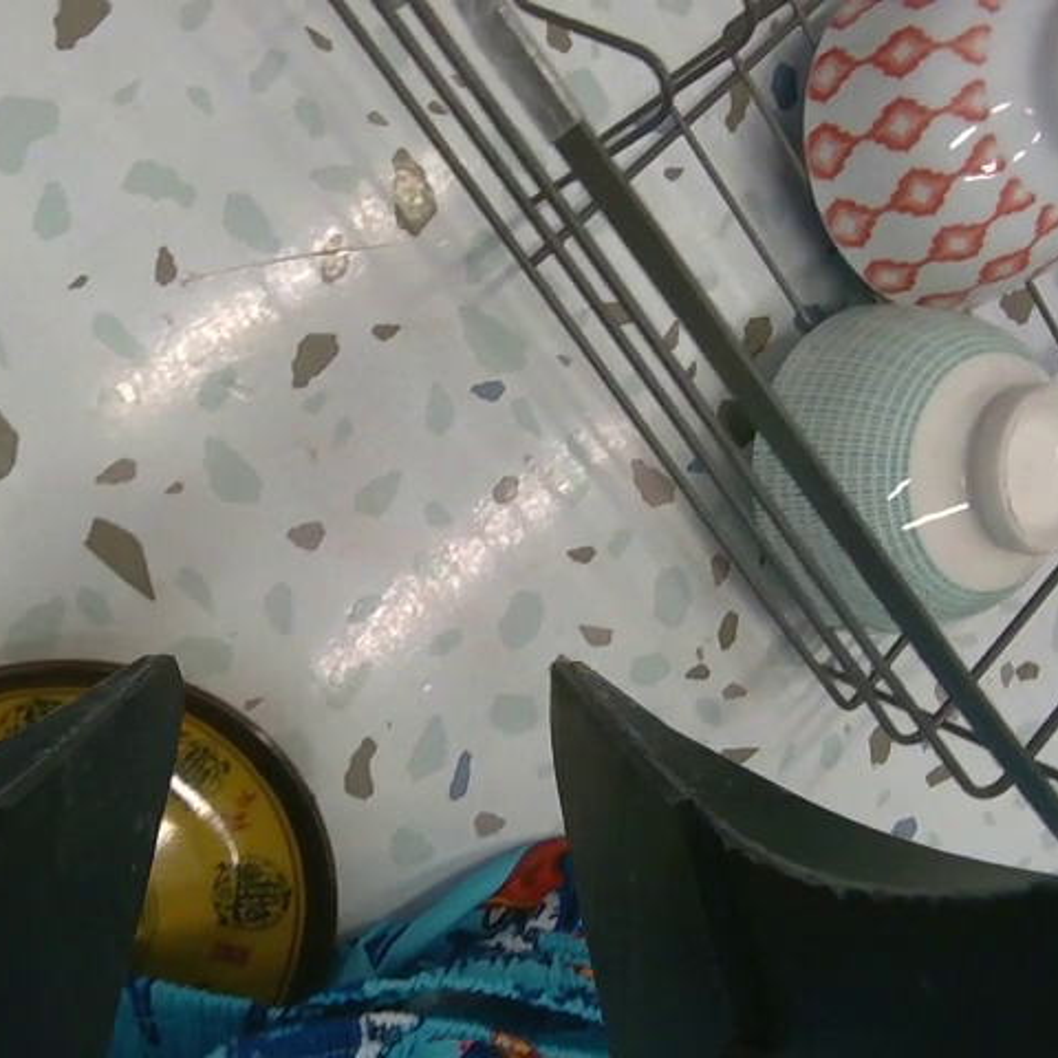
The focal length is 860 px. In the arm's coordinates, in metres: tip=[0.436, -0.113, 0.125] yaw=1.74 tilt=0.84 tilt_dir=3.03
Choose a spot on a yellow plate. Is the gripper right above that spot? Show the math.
Yellow plate: pixel (243, 891)
Spot straight below the gripper: (268, 603)
Error right in the image: about -0.008 m
Error up in the image: about -0.085 m
Image right, in the arm's axes = (cos(yaw), sin(yaw)) = (cos(1.74), sin(1.74)) = (-0.168, 0.986)
Image up, in the arm's axes = (-sin(yaw), cos(yaw)) = (-0.986, -0.168)
Move = error right * image right + error up * image up = -0.008 * (-0.168, 0.986) + (-0.085) * (-0.986, -0.168) = (0.085, 0.006) m
Goal = tip + move = (0.436, -0.113) + (0.085, 0.006) = (0.521, -0.107) m
Length of the move = sqrt(0.085^2 + 0.006^2) = 0.085 m
Lined up (within 0.02 m)? 0.085 >= 0.02, so no
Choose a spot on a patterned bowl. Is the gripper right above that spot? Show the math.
Patterned bowl: pixel (953, 111)
Spot straight below the gripper: (268, 603)
Error right in the image: about 0.188 m
Error up in the image: about 0.143 m
Image right, in the arm's axes = (cos(yaw), sin(yaw)) = (cos(1.74), sin(1.74)) = (-0.168, 0.986)
Image up, in the arm's axes = (-sin(yaw), cos(yaw)) = (-0.986, -0.168)
Move = error right * image right + error up * image up = 0.188 * (-0.168, 0.986) + 0.143 * (-0.986, -0.168) = (-0.173, 0.161) m
Goal = tip + move = (0.436, -0.113) + (-0.173, 0.161) = (0.263, 0.048) m
Length of the move = sqrt((-0.173)^2 + 0.161^2) = 0.236 m
Lined up (within 0.02 m)? 0.236 >= 0.02, so no
